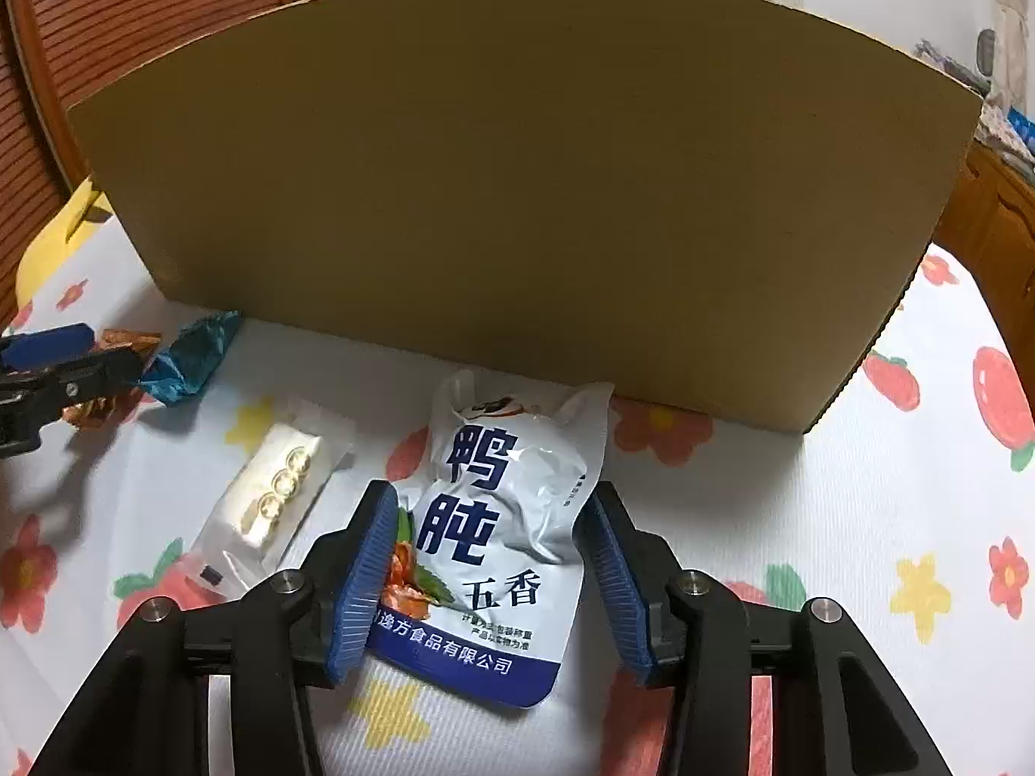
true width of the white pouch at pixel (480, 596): 4.1 cm
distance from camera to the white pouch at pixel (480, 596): 10.0 cm
